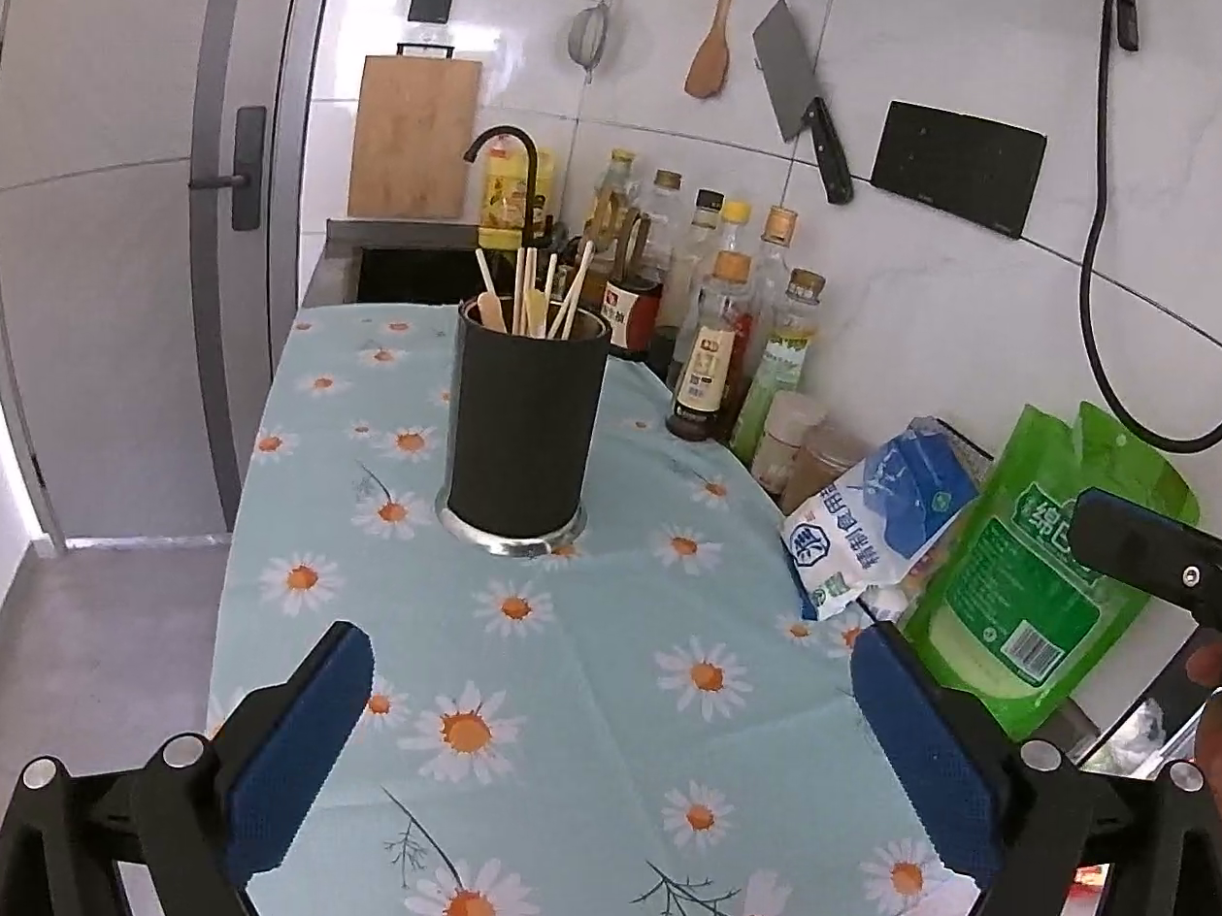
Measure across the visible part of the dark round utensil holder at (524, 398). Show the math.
Actual size ~ 9.9 cm
Edge pixels: (449, 421), (591, 437)
Size in the image = sqrt((591 - 449)**2 + (437 - 421)**2) = 143 px
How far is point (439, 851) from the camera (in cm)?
23.3
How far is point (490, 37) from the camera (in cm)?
101.5
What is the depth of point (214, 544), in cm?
144.7
